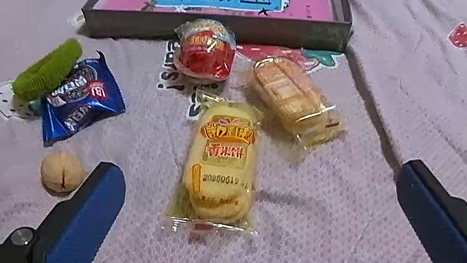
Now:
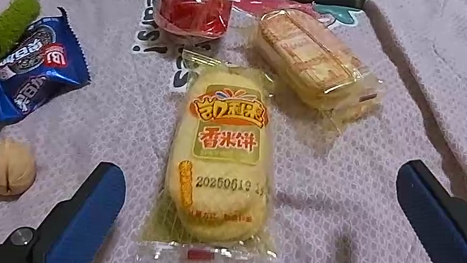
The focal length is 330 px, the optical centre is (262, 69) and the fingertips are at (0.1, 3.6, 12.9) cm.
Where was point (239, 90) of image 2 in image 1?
[235, 119]
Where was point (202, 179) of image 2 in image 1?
[207, 175]
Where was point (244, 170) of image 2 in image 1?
[235, 171]
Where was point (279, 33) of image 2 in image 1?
[268, 77]
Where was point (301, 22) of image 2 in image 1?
[285, 68]
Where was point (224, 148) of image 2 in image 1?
[222, 157]
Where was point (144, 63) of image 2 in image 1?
[166, 97]
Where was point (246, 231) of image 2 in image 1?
[235, 212]
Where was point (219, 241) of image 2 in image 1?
[216, 218]
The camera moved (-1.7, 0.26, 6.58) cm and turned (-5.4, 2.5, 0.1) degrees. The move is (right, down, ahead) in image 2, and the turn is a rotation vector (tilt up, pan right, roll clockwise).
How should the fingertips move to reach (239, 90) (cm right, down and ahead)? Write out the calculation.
Same point in image 1: (235, 119)
Lens distortion: small
With the camera's turn undone = (235, 119) rotated by (5.4, -2.5, -0.1) degrees = (221, 88)
Shift in x = 221 - 239 = -18 px
Pixels from centre = 221 - 262 = -41 px
Depth = (focal length × move right - pixels from centre × move ahead) / shift = (330 × (-1.7) - (-41) × 6.58) / (-18) = (-561 - (-269.78)) / (-18) = -291.22 / (-18) = 16.2 cm
Right of the camera = (x - centre x) × depth / focal length = (239 - 262) × 16.2 / 330 = -1.1 cm
Down from the camera = (y - centre y) × depth / focal length = (90 - 69) × 16.2 / 330 = 1.0 cm
From the fingertips = (right, down, depth) - fingertips = (-1.1, 1.0, 16.2) - (0.1, 3.6, 12.9) = (-1.2, -2.6, 3.3) cm
Would closing now pinch that exact spot? no
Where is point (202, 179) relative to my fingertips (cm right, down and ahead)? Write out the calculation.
Same point in image 1: (207, 175)
Lens distortion: too large to triangulate
Depth ≈ 11.8 cm
Right of the camera ≈ -2.3 cm
Down from the camera ≈ 4.1 cm
From the fingertips = (right, down, depth) - fingertips = (-2.3, 4.1, 11.8) - (0.1, 3.6, 12.9) = (-2.4, 0.5, -1.1) cm
Would closing now pinch that exact spot? maybe
